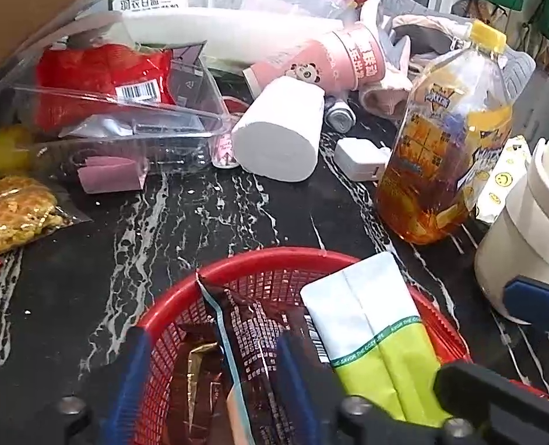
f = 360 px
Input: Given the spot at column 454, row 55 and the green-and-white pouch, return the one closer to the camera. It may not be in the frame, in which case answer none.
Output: green-and-white pouch
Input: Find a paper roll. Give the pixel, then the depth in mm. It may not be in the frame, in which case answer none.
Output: column 278, row 131, 312 millimetres
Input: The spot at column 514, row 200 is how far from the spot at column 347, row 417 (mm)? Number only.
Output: 250
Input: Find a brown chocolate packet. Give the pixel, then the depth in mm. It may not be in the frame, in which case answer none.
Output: column 252, row 375, 127 millimetres
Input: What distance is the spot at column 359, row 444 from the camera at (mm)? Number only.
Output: 66
